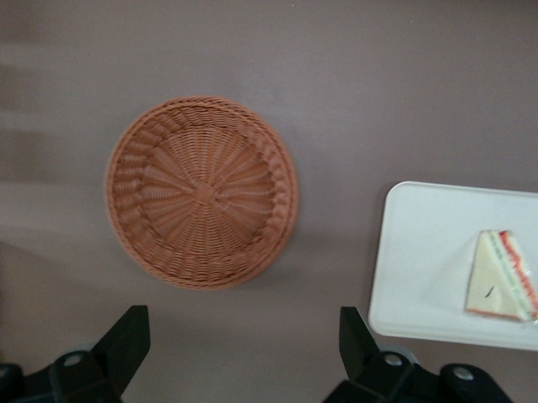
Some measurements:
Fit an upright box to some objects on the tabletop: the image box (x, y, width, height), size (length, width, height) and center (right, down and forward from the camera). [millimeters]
brown wicker basket: [106, 97, 192, 193], [281, 281, 62], [-101, -11, 514] mm

